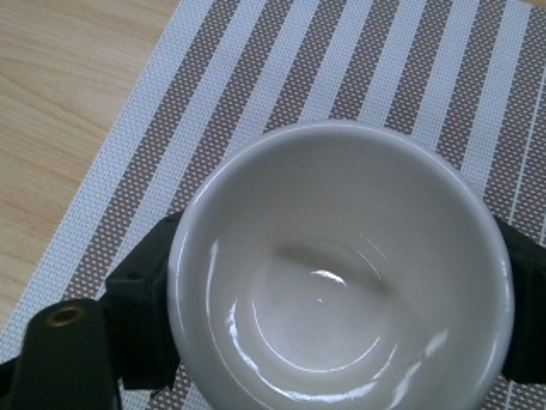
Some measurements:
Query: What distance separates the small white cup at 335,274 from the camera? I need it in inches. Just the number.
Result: 3.8
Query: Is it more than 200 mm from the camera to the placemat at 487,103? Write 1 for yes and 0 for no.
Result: 0
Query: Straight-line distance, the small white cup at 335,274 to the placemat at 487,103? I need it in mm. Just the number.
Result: 109
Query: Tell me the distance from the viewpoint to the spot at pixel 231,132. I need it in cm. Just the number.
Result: 15.3
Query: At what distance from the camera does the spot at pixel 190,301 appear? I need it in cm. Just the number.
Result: 7.6
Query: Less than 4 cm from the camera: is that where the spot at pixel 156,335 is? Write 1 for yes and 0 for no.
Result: 0
